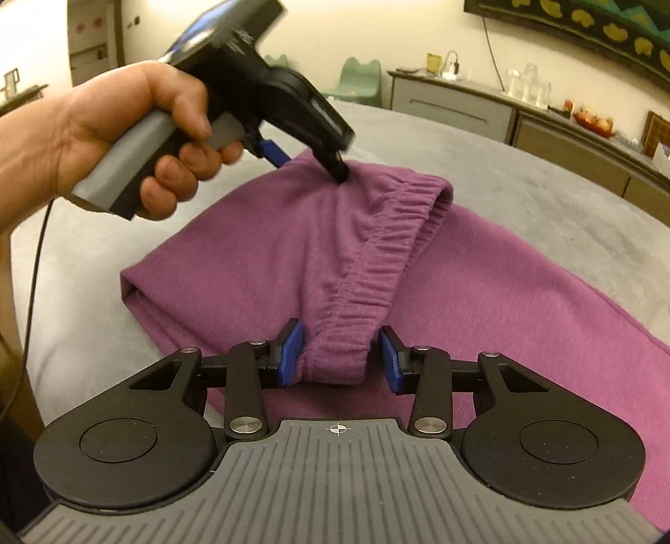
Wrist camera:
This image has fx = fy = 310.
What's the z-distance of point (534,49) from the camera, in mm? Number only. 1124
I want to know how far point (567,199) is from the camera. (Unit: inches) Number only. 15.9
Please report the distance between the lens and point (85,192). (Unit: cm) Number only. 12.7
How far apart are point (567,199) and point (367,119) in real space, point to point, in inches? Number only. 17.0
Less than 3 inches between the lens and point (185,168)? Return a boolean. false
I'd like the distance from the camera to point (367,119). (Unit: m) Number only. 0.614
